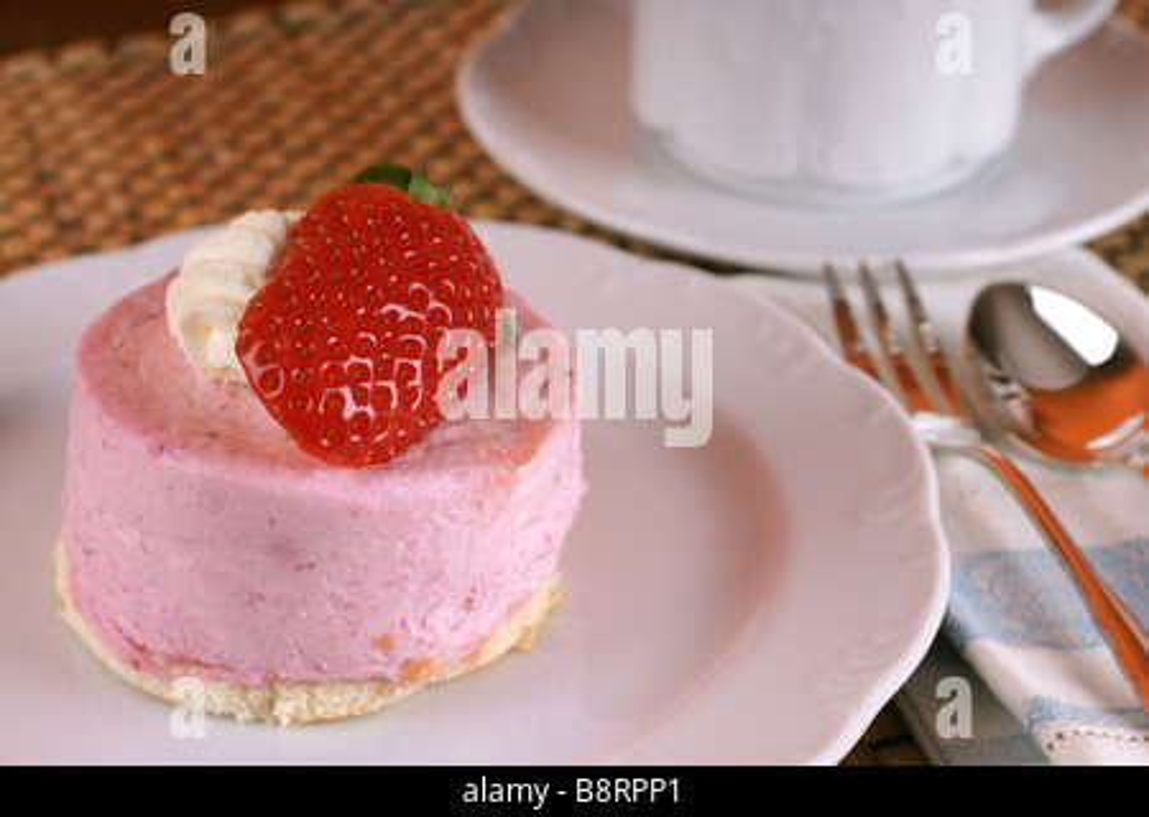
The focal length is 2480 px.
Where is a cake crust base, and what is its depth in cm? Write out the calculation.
Position in the image: (305, 695)
Edge pixels: (105, 665), (529, 644)
Apparent size = √((529 - 105)² + (665 - 644)²) = 425 px
Real size ≈ 6.2 cm
Distance = focal length × real size / apparent size = 2480 × 6.2 / 425 = 36.2 cm
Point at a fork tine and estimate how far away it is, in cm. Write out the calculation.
Position in the image: (930, 345)
Edge pixels: (900, 261), (956, 414)
Apparent size = √((956 - 900)² + (414 - 261)²) = 163 px
Real size ≈ 2.9 cm
Distance = focal length × real size / apparent size = 2480 × 2.9 / 163 = 44.1 cm
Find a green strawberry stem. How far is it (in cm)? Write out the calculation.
Position in the image: (407, 182)
Edge pixels: (358, 172), (450, 197)
Apparent size = √((450 - 358)² + (197 - 172)²) = 95 px
Real size ≈ 1.5 cm
Distance = focal length × real size / apparent size = 2480 × 1.5 / 95 = 39.2 cm
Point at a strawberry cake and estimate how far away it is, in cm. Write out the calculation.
Position in the image: (312, 468)
Edge pixels: (174, 703), (455, 218)
Apparent size = √((455 - 174)² + (703 - 218)²) = 561 px
Real size ≈ 8.1 cm
Distance = focal length × real size / apparent size = 2480 × 8.1 / 561 = 35.8 cm
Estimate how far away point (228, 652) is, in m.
0.36
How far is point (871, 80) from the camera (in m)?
0.47
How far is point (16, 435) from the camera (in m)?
0.42
